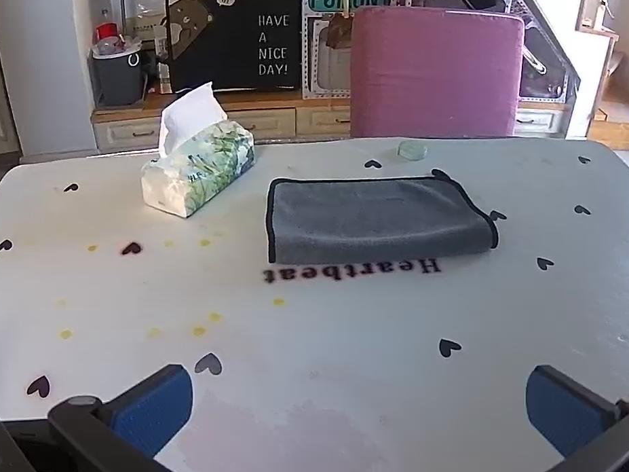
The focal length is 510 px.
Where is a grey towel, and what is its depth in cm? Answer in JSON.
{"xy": [418, 217], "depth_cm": 70.4}
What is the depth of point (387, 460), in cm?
42.6
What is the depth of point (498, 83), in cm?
210.3
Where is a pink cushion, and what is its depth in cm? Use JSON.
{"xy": [426, 70], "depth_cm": 199.9}
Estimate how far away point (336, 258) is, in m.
0.631
